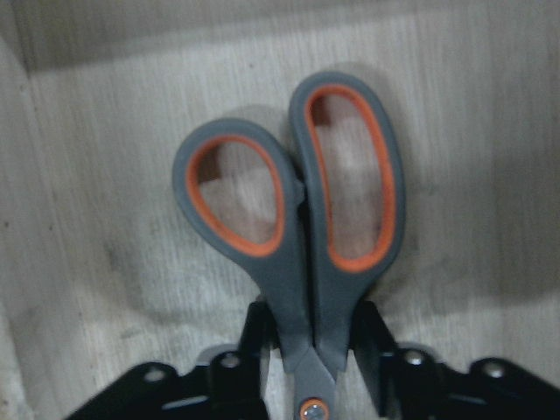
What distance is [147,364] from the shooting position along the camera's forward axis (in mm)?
101

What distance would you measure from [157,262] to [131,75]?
67 mm

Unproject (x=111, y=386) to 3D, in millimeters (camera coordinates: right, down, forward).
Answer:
(-40, 41, 94)

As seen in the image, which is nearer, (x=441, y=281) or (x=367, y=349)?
(x=367, y=349)

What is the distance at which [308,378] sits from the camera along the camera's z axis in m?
0.143

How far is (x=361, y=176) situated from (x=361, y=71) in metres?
0.036

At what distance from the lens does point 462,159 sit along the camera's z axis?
147 millimetres

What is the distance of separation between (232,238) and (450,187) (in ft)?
0.266

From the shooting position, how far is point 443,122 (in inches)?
5.70

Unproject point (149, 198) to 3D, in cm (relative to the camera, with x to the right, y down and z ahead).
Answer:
(-4.8, -0.4, 14.6)

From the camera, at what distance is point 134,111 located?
0.141 meters

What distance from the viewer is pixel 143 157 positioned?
14.4 centimetres

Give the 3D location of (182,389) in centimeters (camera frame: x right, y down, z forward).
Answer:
(-2.4, 4.4, 9.8)

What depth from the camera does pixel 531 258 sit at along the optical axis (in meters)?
0.153

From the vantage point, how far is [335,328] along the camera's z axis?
5.50 inches

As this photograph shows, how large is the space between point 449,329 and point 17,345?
14.8 centimetres

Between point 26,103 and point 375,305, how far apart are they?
0.137 m

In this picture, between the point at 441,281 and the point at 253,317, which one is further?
the point at 441,281

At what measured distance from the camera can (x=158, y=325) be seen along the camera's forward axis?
0.152 meters

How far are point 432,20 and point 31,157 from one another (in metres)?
0.145
